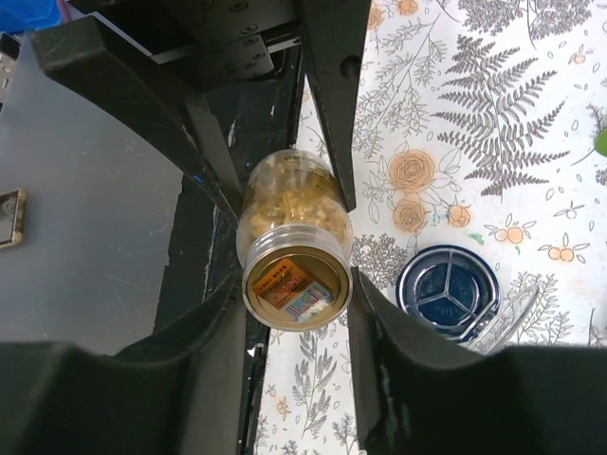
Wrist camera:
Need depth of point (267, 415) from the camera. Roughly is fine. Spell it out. Three hundred twenty-two millimetres.
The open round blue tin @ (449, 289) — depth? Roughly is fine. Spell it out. Two hundred eighty-nine millimetres.
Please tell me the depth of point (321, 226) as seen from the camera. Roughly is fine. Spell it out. One hundred forty-one millimetres.
